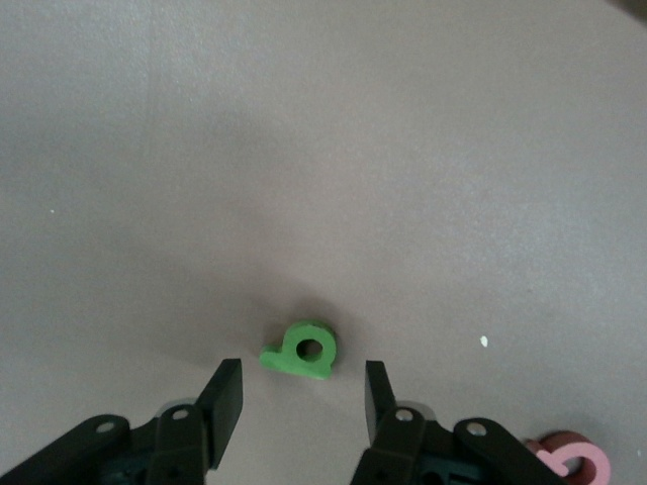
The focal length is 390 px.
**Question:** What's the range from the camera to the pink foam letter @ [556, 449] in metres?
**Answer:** 0.18 metres

